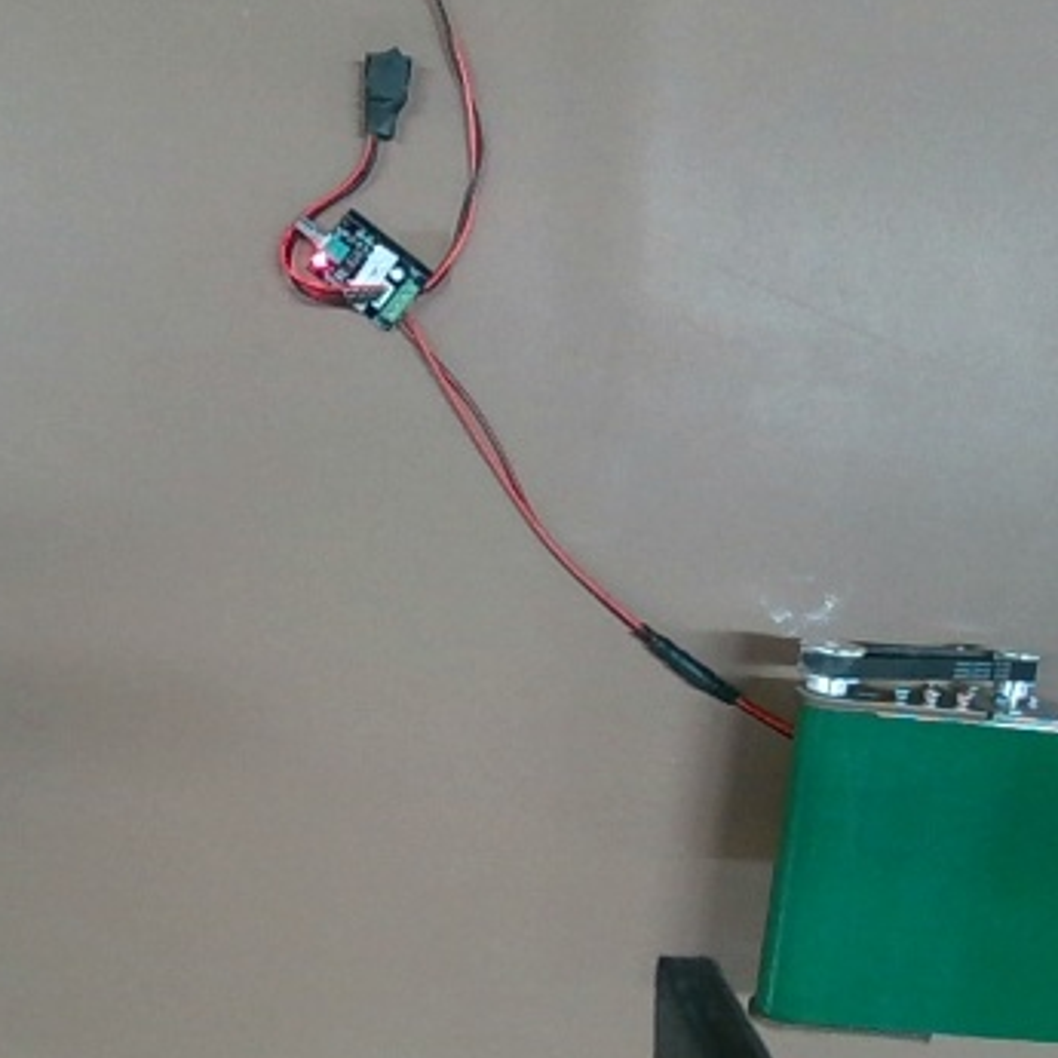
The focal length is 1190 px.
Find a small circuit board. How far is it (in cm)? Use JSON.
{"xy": [360, 259], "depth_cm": 54.9}
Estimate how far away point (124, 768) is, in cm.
59.4
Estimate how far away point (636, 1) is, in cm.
54.7
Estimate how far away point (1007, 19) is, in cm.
55.0
